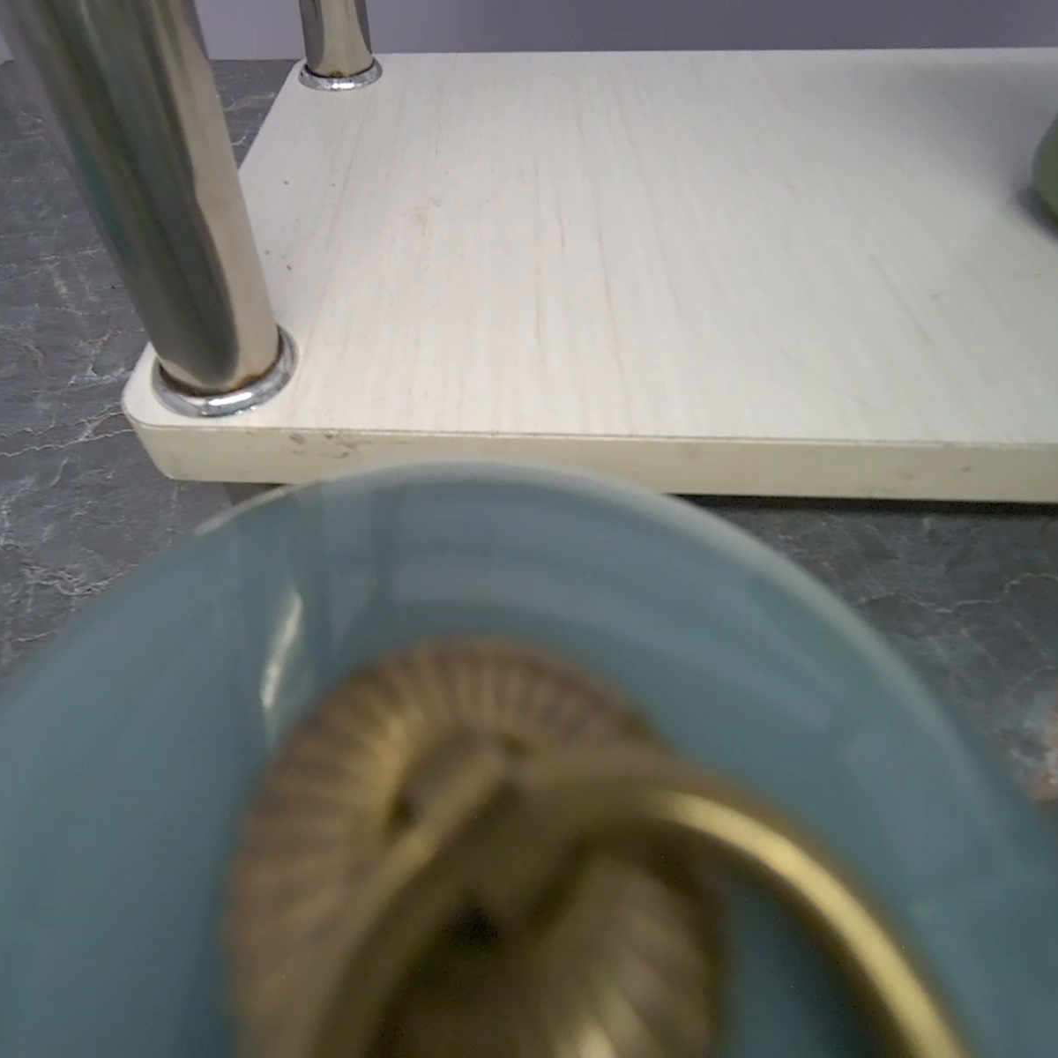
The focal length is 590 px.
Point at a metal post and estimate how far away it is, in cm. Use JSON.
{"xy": [120, 63], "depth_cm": 8.3}
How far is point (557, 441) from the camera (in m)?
0.117
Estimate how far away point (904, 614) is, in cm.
16.3
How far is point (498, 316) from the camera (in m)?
0.138
